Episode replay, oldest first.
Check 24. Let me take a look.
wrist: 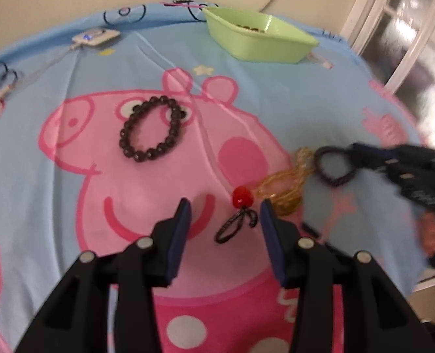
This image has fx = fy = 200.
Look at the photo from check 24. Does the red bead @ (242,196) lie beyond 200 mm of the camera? No
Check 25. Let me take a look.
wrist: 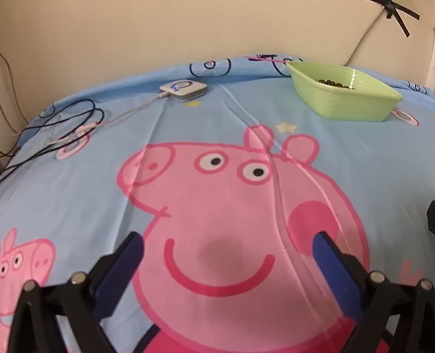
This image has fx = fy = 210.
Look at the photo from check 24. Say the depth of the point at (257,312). 102 mm
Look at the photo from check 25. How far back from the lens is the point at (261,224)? 146 mm
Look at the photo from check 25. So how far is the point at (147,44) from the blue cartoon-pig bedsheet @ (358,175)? 425 mm
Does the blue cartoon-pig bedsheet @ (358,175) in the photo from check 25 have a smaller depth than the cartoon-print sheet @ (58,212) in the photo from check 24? No
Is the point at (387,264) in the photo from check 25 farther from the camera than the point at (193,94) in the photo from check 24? No
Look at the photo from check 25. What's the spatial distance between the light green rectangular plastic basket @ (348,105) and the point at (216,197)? 215 mm
